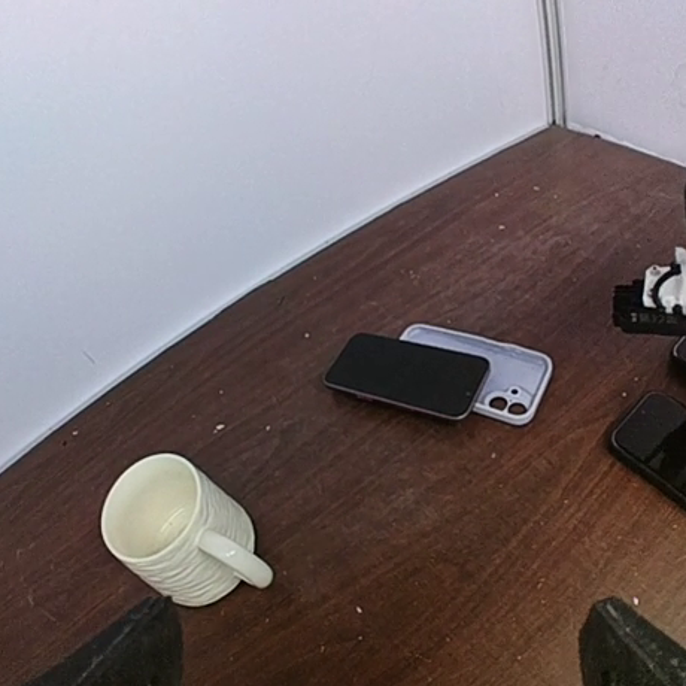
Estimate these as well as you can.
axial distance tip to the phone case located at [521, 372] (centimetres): 34
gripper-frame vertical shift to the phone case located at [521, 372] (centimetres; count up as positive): -9
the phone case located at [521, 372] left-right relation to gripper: right
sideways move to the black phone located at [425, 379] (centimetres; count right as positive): +4
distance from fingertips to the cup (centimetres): 26
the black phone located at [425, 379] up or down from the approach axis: down
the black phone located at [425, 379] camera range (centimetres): 44
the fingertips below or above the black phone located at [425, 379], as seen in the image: below
